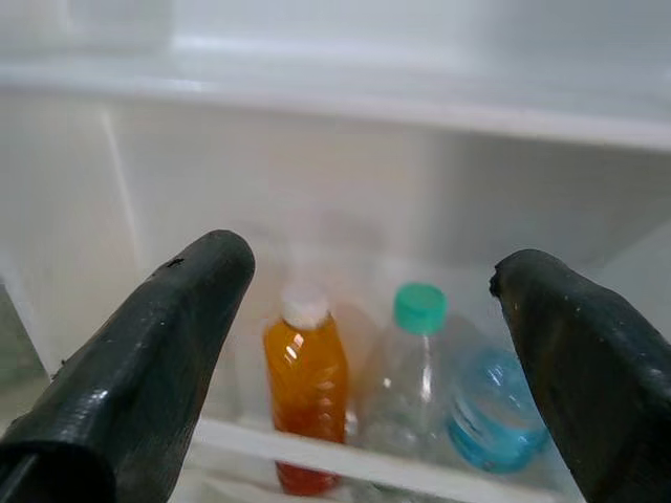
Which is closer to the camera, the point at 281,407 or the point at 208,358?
the point at 208,358

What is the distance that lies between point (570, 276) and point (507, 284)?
15 millimetres

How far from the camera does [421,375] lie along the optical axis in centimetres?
24.8

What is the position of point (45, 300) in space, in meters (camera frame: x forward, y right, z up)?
(0.246, -0.167, -0.032)

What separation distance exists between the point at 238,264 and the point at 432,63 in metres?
0.183

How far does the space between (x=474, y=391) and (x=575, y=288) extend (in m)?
0.182

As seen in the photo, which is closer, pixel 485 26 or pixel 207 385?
pixel 207 385

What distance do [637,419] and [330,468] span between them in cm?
21.7

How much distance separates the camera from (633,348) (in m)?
0.061

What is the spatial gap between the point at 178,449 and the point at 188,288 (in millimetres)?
26

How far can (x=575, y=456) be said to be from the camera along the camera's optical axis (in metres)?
0.070

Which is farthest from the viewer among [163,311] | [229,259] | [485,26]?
[485,26]

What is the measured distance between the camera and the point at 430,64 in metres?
0.228

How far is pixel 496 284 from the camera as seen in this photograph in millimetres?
102

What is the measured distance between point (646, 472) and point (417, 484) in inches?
7.84

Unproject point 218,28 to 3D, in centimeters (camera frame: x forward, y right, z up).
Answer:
(23.5, -6.4, 12.0)

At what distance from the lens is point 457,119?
0.154 metres

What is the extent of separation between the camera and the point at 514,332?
9.1 cm

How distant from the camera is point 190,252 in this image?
0.088 meters

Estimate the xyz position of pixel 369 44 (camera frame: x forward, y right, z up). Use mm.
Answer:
(229, 19, 109)

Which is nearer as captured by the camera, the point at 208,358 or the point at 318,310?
the point at 208,358

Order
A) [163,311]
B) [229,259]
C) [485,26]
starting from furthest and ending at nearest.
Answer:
[485,26] > [229,259] > [163,311]

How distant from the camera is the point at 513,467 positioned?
237 millimetres
